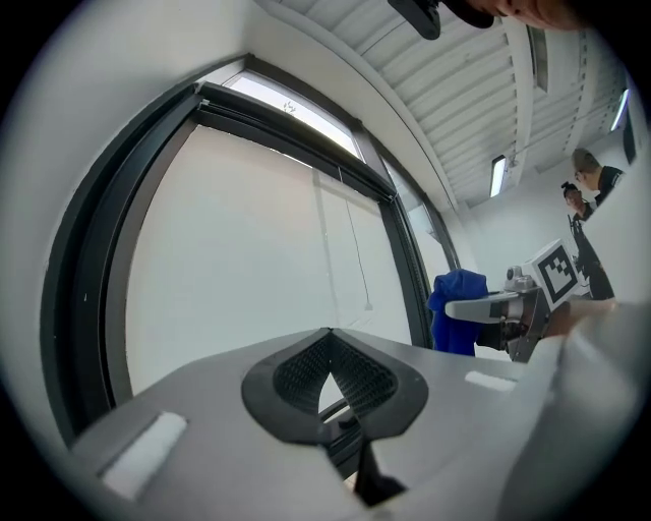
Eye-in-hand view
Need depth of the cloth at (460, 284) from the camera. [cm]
The depth is 16.8 centimetres.
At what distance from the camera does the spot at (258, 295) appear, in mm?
About 264 millimetres.
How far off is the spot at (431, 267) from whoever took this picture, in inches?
The spot at (431, 267) sits about 44.1 inches away.
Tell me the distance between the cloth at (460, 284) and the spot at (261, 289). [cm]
31.9 centimetres
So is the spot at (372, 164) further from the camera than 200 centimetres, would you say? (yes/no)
No.
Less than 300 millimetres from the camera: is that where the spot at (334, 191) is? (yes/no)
No.
